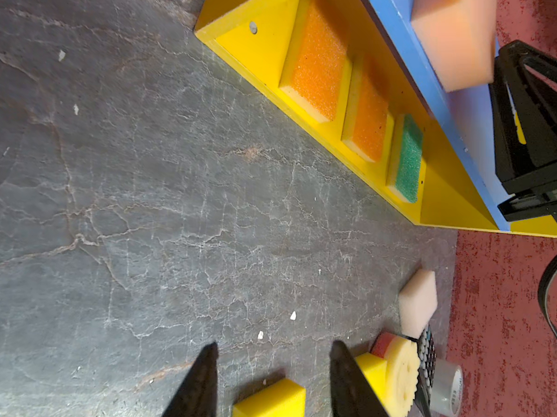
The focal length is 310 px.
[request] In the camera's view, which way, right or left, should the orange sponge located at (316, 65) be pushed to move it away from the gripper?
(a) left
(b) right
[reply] (b) right
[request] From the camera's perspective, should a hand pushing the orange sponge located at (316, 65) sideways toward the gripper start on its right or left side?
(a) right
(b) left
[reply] (a) right
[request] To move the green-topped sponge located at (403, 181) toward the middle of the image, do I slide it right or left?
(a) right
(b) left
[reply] (b) left
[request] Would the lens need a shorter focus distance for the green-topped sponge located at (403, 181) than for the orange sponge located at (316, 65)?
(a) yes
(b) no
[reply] (b) no
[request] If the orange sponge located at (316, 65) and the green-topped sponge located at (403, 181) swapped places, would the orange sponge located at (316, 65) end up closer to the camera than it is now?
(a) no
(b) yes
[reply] (a) no
